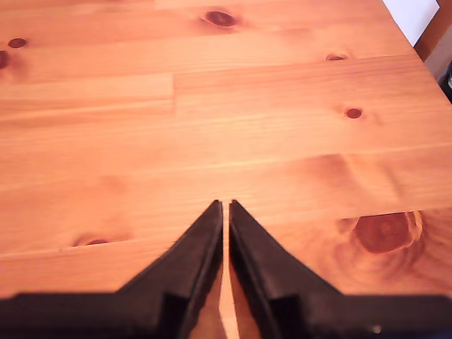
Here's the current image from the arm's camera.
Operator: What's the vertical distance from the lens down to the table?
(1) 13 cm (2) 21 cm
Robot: 2
